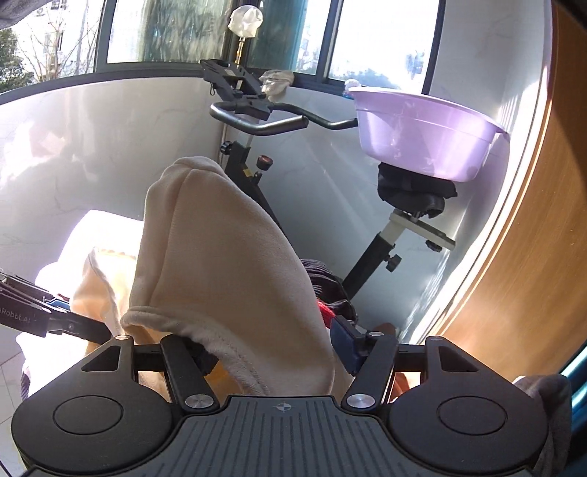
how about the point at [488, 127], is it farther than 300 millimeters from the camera yep
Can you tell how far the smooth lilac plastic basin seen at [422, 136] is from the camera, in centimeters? approx. 49.3 centimeters
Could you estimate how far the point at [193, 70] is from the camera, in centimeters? approx. 102.7 centimeters
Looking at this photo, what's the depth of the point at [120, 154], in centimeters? approx. 91.8 centimeters
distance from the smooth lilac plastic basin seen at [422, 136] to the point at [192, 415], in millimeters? approx. 621 millimeters
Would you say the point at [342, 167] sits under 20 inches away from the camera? nope
